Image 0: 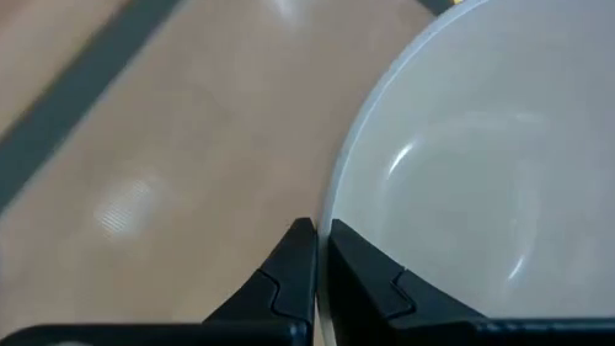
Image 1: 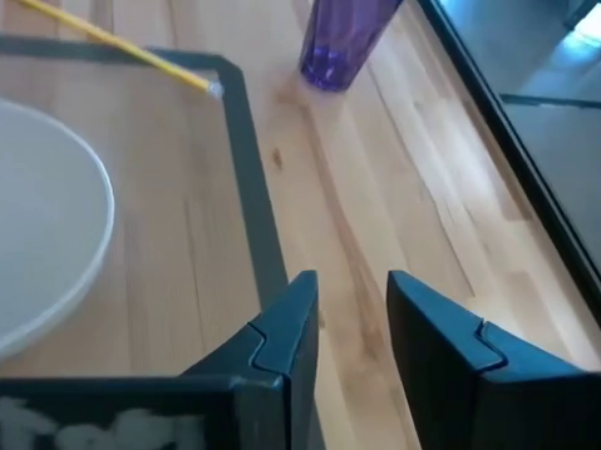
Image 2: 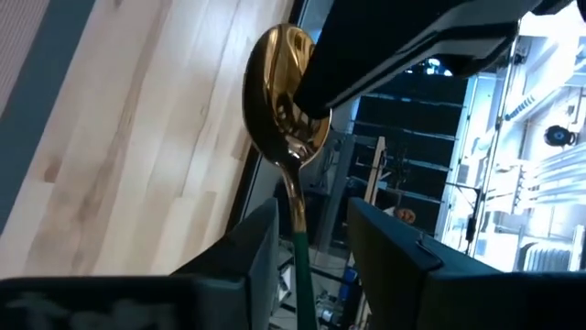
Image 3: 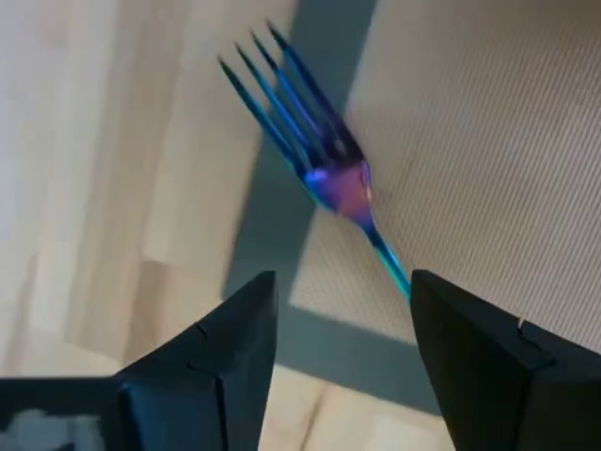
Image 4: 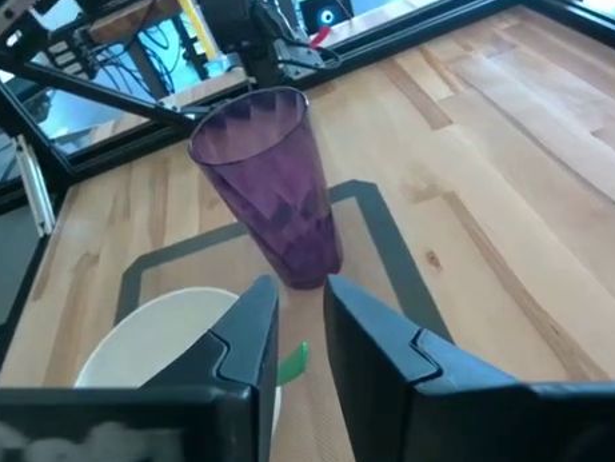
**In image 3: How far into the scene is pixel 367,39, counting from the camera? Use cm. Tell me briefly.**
It's about 13.3 cm away.

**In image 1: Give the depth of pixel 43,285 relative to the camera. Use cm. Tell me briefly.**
Around 26.5 cm.

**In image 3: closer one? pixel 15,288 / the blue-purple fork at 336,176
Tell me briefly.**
That's the blue-purple fork at 336,176.

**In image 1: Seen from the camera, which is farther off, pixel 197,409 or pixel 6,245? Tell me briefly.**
pixel 6,245

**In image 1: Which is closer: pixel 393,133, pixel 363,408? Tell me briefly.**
Pixel 363,408, by the look of it.

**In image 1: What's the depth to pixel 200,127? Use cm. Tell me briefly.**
About 36.2 cm from the camera.

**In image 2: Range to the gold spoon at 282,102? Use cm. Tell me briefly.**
It's roughly 10.3 cm from the lens.

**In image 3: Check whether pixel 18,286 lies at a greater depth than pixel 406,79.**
yes

